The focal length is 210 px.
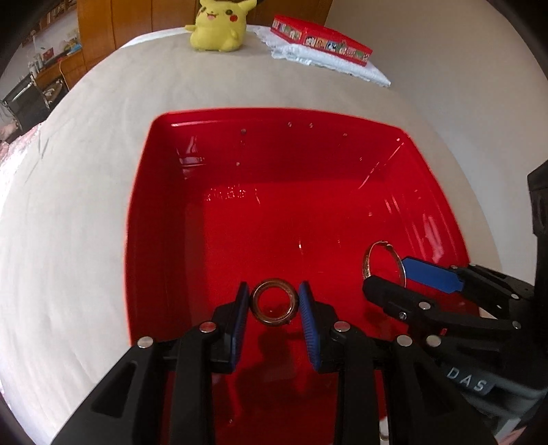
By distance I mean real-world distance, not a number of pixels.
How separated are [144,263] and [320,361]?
104mm

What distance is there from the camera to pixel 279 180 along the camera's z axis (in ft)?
0.653

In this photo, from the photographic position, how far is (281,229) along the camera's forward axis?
0.179 metres

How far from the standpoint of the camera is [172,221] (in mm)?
158

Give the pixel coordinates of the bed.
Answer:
(85, 170)

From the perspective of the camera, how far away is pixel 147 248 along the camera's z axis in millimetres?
111

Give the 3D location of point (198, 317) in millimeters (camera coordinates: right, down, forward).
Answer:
(-55, 62, 138)

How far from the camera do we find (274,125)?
16.5 cm

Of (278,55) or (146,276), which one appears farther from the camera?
(278,55)

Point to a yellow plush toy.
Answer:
(219, 27)

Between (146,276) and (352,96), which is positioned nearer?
(146,276)

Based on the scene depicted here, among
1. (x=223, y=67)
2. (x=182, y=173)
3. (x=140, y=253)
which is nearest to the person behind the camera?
(x=140, y=253)

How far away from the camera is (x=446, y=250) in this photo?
15.2 cm

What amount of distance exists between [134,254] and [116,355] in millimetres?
99

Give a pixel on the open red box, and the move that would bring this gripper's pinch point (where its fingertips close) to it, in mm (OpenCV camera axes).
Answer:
[158,219], offset (-82, -45, 2)

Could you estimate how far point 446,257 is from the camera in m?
0.151

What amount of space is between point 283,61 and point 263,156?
34.5 centimetres

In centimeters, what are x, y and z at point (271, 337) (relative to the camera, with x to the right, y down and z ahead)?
(-0.2, 7.7, 14.2)

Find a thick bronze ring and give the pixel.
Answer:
(274, 302)

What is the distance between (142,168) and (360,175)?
220mm

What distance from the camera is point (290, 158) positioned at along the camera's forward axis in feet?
0.673
